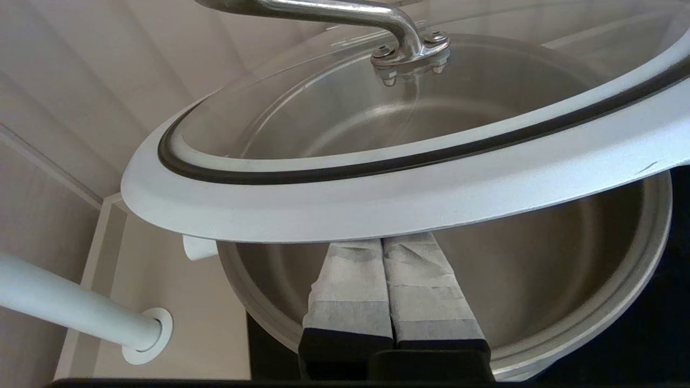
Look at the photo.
Prompt: Distance of pixel [173, 70] from the lens, in metres?
Response: 0.392m.

Prompt: distance from camera to pixel [130, 357], in metres?
Response: 0.363m.

Prompt: Distance of pixel [16, 28] from the lens, in metres?
Response: 0.330m.

Prompt: Tell me the distance from the viewpoint to pixel [187, 357]. Answer in metres.
Response: 0.350m.

Prompt: I need the actual distance from pixel [173, 70] to pixel [33, 56], not the on-screen one. Answer in metres.
Response: 0.127m.

Prompt: Where along the depth axis is pixel [33, 56], counting from the camera, in metres?
Response: 0.350m.

Prompt: i need the depth for pixel [45, 221]
Answer in metres.
Response: 0.421m.

